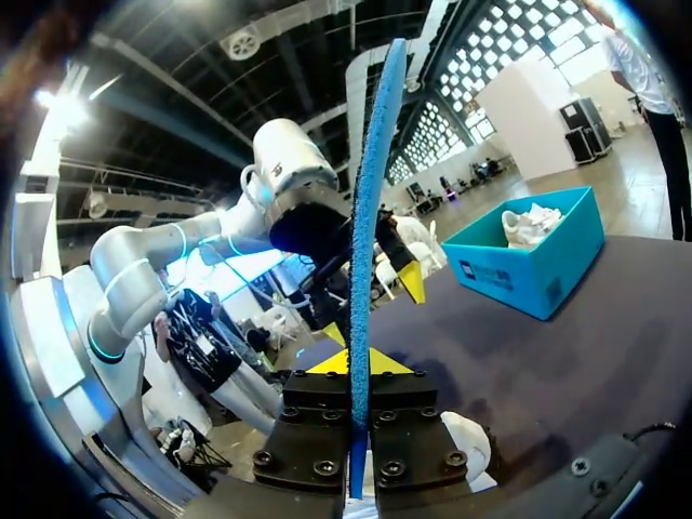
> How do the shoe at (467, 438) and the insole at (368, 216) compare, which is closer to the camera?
The insole, I think.
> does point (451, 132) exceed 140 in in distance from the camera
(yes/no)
yes
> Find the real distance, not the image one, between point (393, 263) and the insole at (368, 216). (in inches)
Best guess: 5.9 in.
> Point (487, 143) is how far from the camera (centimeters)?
It's roughly 565.2 cm from the lens.
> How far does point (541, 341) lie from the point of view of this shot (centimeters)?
Around 27.5 cm.
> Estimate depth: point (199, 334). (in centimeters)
About 117.6 cm.
